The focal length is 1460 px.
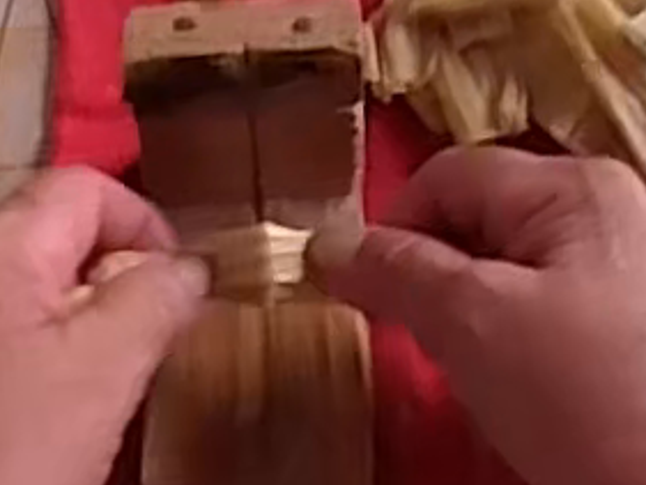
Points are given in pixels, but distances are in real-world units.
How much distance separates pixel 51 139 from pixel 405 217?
13.8cm

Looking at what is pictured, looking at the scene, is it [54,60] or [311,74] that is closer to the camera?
[311,74]

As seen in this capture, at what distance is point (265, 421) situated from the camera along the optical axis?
0.371 metres

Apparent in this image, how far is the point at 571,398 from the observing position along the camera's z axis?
0.305 metres

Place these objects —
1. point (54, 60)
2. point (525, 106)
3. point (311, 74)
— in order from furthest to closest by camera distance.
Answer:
point (54, 60)
point (525, 106)
point (311, 74)

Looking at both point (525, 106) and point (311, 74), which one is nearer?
point (311, 74)

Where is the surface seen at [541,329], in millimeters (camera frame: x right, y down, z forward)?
(46, 19, 310)

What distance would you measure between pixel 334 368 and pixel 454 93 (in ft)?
0.306

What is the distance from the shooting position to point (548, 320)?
311 millimetres

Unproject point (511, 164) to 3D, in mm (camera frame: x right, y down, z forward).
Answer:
(44, -18, 343)

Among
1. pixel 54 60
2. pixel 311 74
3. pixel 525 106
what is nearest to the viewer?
pixel 311 74

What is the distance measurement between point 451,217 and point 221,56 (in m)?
0.069

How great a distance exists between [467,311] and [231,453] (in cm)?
8.4

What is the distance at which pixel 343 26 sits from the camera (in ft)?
1.196

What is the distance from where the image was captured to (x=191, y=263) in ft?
1.193

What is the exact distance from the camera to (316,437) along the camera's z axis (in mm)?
372

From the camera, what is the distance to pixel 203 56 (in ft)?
1.183

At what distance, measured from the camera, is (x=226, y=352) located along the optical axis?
0.386 m

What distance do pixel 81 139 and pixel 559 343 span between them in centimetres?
18.7

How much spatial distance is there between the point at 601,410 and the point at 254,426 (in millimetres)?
102

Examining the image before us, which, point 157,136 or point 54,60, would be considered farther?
point 54,60

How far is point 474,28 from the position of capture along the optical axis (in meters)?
0.437

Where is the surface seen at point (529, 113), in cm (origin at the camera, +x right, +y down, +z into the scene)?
(5.9, -3.7, 42.2)
